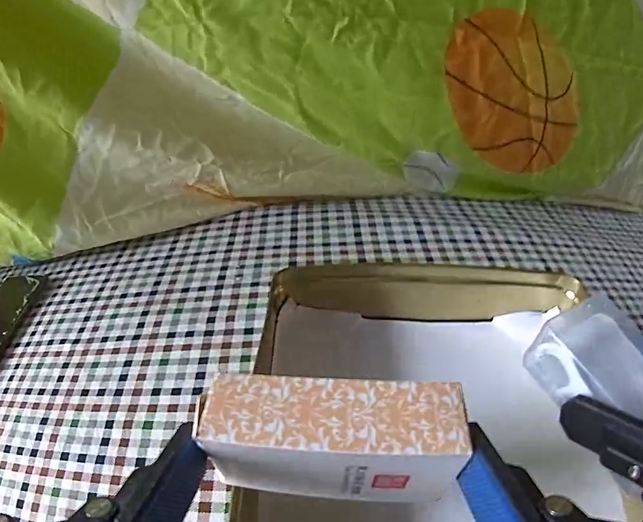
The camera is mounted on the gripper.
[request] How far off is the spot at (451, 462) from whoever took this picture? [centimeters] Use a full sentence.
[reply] From the viewpoint of this photo, the spot at (451, 462) is 8.8 cm away.
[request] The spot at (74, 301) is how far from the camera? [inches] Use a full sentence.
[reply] From the lens, the spot at (74, 301) is about 11.3 in away.
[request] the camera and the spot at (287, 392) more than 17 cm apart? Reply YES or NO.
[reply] NO
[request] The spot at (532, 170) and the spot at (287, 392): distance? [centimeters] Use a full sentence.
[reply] The direct distance between the spot at (532, 170) and the spot at (287, 392) works out to 35.4 cm.
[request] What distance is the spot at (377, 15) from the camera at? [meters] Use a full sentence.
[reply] The z-distance from the camera to the spot at (377, 15) is 0.249 m.
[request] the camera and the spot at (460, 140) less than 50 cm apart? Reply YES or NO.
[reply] YES
